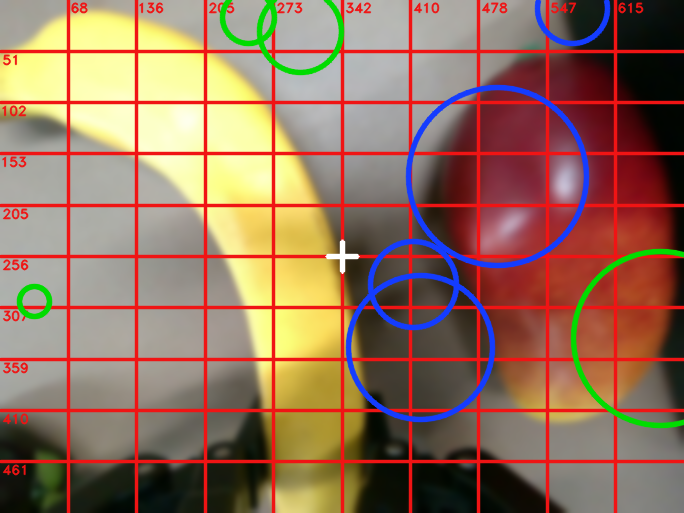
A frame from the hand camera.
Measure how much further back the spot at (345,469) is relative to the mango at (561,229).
32 millimetres.
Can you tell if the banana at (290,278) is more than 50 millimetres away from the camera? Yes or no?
Yes.
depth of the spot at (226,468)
108 millimetres.
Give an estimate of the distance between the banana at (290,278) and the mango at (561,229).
77 millimetres.
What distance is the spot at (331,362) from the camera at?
132 millimetres.
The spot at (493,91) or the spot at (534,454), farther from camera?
The spot at (534,454).
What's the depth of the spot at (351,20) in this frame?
144 millimetres.
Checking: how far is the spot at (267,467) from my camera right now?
141 millimetres.
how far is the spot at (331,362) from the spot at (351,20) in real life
117 millimetres.
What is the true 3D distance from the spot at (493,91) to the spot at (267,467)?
140 millimetres.
